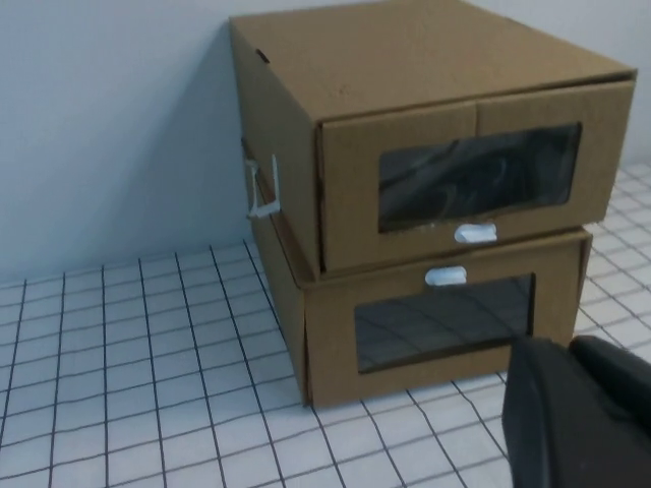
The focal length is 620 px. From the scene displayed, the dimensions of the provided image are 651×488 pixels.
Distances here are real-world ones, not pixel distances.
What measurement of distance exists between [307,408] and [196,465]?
0.355ft

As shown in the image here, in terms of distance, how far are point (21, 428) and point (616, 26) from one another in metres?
0.84

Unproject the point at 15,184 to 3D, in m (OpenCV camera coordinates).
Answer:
(-0.359, -0.076, 0.720)

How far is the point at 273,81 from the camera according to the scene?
1.704ft

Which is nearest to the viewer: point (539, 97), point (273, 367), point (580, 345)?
point (580, 345)

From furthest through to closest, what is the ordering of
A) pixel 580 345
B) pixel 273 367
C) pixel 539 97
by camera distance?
1. pixel 273 367
2. pixel 539 97
3. pixel 580 345

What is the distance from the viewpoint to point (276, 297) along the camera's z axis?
664 mm

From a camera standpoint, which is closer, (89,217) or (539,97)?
(539,97)

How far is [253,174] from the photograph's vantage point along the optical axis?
0.70 metres

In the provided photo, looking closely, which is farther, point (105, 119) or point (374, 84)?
point (105, 119)

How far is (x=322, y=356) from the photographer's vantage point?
54.0cm

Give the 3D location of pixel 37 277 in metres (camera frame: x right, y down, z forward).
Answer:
(-0.362, 0.034, 0.778)

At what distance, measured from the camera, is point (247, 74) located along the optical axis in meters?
0.63

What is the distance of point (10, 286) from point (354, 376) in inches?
18.01

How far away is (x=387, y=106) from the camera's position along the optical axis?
439 mm

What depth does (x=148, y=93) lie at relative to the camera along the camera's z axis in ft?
2.32

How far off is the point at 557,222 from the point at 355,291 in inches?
7.02

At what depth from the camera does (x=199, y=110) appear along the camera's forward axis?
73.1 cm

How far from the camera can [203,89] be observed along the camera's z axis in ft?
2.36

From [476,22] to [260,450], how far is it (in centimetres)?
44.8

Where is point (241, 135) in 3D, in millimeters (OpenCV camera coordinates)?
(-105, -140, 759)

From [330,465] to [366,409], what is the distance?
0.219 ft

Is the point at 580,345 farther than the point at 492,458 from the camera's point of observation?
No
